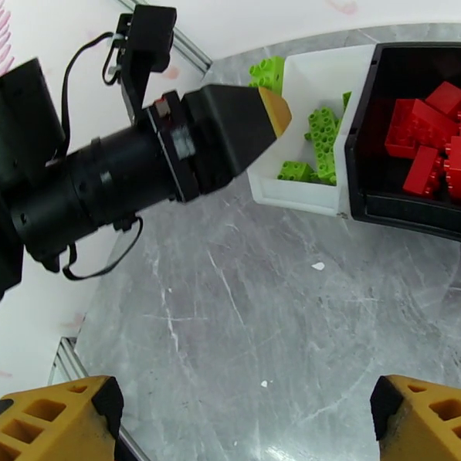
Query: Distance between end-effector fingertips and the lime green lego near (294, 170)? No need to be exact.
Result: Roughly 29 centimeters.
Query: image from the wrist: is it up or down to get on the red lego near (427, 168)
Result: Up.
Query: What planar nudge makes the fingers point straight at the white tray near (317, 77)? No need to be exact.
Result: 9 centimeters right / 9 centimeters up.
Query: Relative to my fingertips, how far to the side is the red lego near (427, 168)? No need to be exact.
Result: 15 centimeters right.
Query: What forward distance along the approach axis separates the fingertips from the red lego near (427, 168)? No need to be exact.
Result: Roughly 18 centimeters.
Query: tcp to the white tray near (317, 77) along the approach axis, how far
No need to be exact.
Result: Roughly 35 centimeters.
